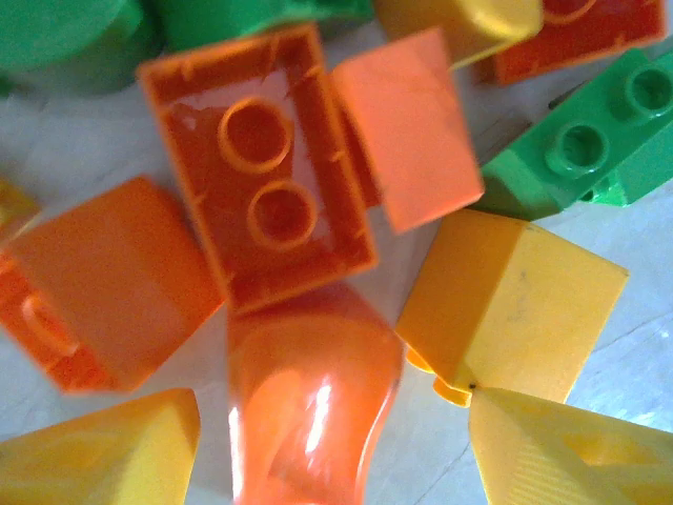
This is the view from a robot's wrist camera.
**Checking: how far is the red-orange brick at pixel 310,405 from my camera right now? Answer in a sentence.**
It's roughly 7.6 centimetres from the lens.

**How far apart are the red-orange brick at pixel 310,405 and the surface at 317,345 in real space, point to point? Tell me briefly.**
Close to 1.1 centimetres.

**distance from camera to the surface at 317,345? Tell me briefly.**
Around 7.7 centimetres.

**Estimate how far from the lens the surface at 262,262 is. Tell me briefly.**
8.4 centimetres, roughly.

